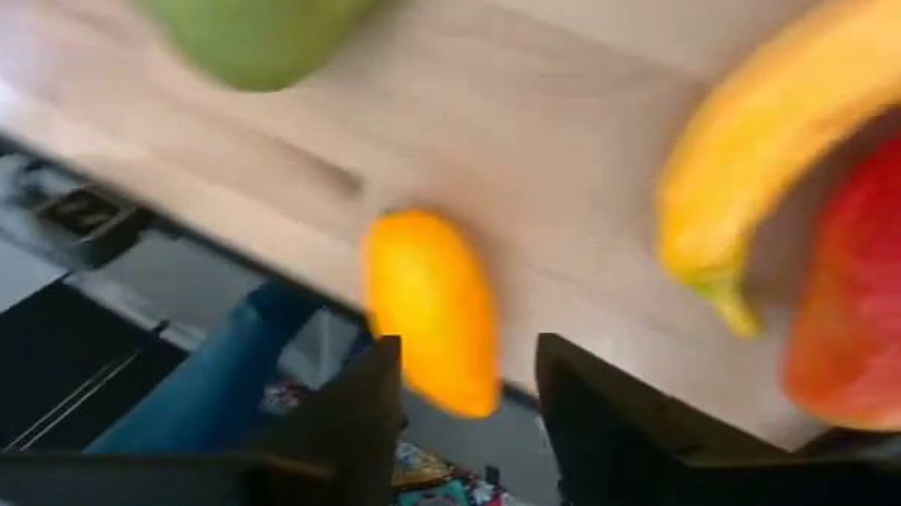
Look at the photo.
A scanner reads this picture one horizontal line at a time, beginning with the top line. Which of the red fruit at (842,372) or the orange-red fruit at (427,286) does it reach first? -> The orange-red fruit
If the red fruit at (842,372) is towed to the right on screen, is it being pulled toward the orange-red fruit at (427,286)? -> No
